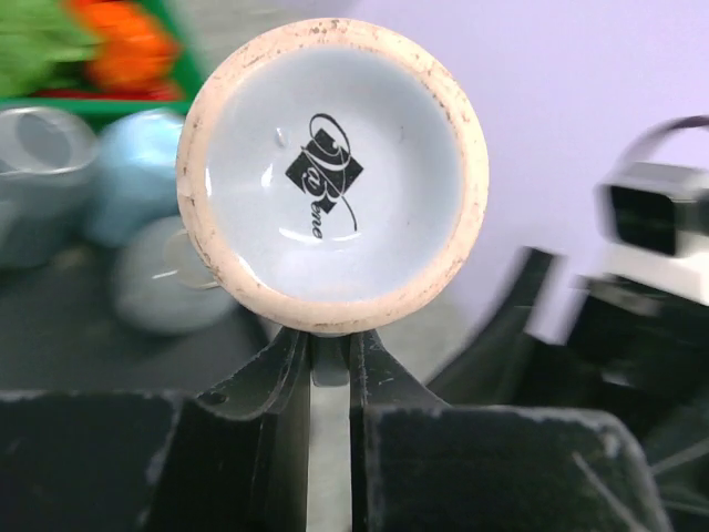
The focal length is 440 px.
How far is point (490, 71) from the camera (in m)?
0.669
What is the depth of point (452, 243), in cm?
9.3
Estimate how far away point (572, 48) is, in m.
0.598
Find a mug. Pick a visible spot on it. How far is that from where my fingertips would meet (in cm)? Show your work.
Where the fingertips would meet: pixel (335, 320), depth ≈ 14.9 cm
Mug: pixel (334, 154), depth ≈ 9.7 cm
Ahead = object depth − fingertip depth = 9.7 − 14.9 = -5.2 cm
Right of the fingertips ≈ 0.2 cm
Down from the fingertips ≈ -4.3 cm
Straight-line distance = √(ahead² + right² + down²) = √((-5.2)² + 0.2² + (-4.3)²) = 6.8 cm
